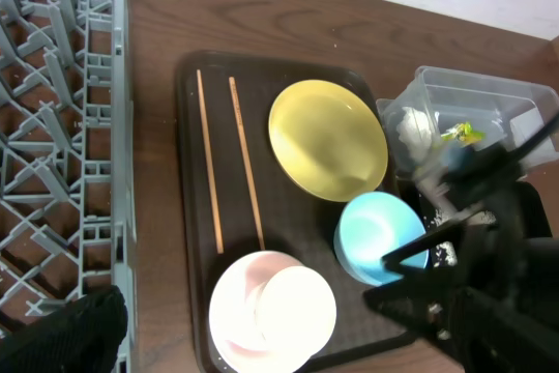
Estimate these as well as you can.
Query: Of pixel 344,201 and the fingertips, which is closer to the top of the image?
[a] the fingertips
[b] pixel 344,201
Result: b
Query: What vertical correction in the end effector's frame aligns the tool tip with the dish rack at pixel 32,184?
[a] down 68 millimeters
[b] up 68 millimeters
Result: a
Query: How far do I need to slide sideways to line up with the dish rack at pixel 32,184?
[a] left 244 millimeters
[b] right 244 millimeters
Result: a
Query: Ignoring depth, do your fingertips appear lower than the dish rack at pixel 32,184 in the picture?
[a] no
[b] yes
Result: b
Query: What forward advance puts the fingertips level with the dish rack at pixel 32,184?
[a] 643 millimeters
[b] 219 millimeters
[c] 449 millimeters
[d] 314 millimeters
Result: b
